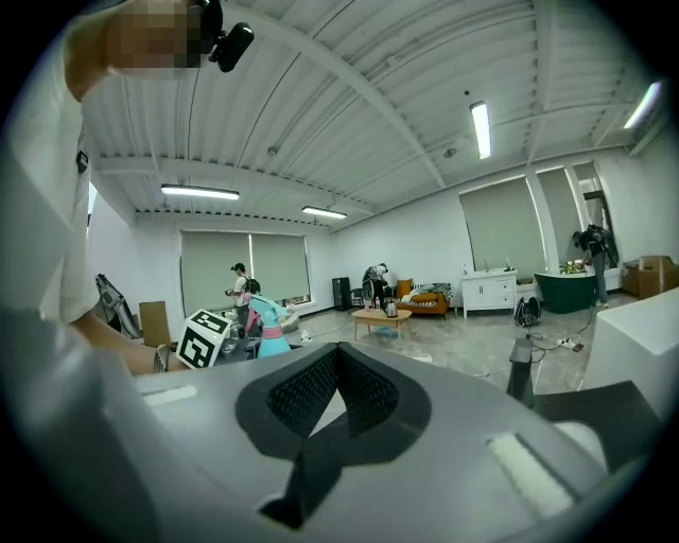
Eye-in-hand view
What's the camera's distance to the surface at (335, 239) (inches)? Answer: 226.7 in
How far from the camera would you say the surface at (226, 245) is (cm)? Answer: 368.9 cm
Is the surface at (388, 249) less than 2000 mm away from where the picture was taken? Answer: No
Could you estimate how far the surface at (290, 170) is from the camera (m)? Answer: 2.356 m
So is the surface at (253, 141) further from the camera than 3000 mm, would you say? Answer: No
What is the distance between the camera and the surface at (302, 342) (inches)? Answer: 110.4 in
